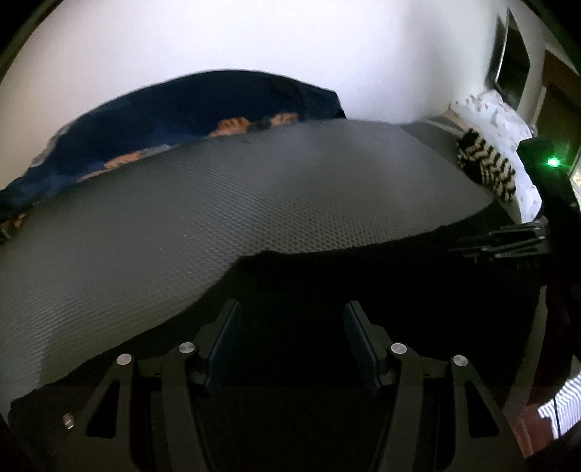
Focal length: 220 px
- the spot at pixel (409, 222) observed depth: 25.6 centimeters
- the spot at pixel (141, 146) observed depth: 26.5 centimeters
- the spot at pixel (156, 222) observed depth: 21.2 centimeters
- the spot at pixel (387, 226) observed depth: 24.5 centimeters
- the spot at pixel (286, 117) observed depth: 36.7 centimeters
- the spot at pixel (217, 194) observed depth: 24.8 centimeters
